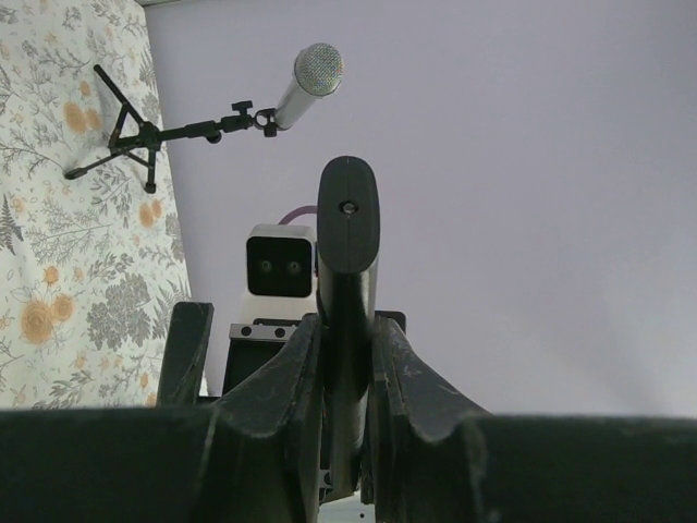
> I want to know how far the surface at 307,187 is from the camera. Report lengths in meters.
0.849m
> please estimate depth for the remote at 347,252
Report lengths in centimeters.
10.4cm
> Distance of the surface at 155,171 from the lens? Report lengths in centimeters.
78.4cm
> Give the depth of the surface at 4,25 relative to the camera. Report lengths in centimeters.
50.0cm
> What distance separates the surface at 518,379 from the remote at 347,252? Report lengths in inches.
33.0in
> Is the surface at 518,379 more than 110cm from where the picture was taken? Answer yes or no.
no
